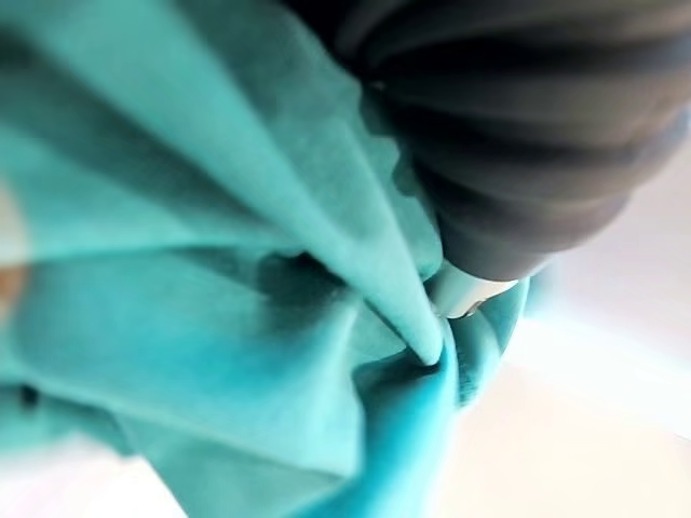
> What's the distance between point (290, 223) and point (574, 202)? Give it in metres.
0.054 metres
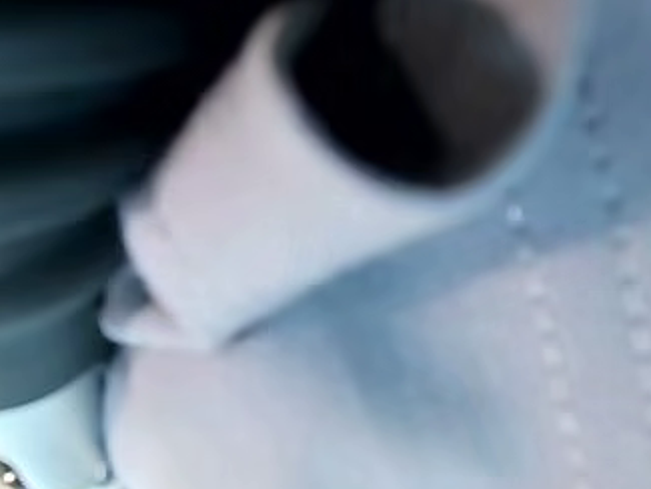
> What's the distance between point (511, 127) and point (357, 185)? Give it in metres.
0.017 metres
